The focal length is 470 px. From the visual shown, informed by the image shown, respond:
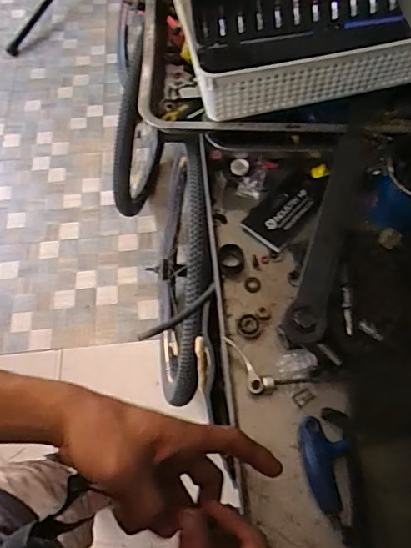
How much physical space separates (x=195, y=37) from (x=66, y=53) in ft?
5.799

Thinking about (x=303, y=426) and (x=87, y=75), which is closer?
(x=303, y=426)

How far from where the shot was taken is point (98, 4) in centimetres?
236.3

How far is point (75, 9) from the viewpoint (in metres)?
2.388

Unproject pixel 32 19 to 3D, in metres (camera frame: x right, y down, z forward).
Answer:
(-0.817, -1.200, 2.212)

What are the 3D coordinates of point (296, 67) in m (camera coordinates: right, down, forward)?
(0.101, -0.229, 0.517)

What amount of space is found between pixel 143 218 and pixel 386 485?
1341mm

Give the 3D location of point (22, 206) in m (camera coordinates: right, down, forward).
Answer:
(-0.672, -0.249, 1.745)

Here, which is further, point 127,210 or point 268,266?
point 127,210

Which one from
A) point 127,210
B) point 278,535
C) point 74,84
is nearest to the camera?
point 278,535

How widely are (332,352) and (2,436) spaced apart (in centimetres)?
32.4

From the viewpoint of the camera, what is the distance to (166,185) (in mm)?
1732

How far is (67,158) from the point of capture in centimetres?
188.3

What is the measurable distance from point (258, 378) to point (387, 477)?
15.4 centimetres

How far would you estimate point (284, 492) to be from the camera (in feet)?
1.514

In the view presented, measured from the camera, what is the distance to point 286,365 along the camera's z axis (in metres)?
0.516

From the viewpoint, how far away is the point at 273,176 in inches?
25.42

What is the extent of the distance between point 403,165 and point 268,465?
37.0 cm

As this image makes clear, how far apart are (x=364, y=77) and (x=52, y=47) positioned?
199.1cm

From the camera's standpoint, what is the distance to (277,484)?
18.29 inches

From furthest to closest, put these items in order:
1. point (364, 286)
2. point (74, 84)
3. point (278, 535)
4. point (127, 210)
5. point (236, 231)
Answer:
1. point (74, 84)
2. point (127, 210)
3. point (236, 231)
4. point (364, 286)
5. point (278, 535)

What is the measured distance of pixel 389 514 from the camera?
1.454 ft

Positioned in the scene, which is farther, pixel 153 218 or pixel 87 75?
pixel 87 75
